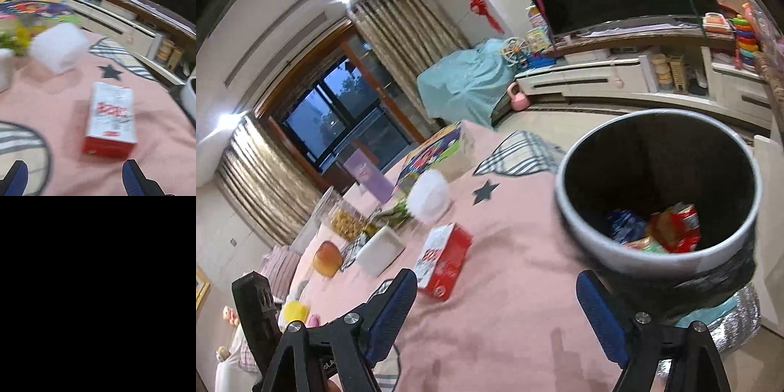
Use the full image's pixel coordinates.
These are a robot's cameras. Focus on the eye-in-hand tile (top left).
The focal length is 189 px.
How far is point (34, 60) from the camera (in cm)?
27.5
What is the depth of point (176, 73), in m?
1.23
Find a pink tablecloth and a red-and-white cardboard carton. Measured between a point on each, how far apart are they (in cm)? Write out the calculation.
Pink tablecloth: at (51, 110), depth: about 21.4 cm
Red-and-white cardboard carton: at (110, 120), depth: about 18.2 cm
Gap across the image: about 6.2 cm
Depth gap = 21.4 - 18.2 = 3.2 cm
Total distance = sqrt(gap across the image^2 + depth gap^2) = sqrt(6.2^2 + 3.2^2) = 7.0 cm
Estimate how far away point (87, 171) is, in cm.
16.8
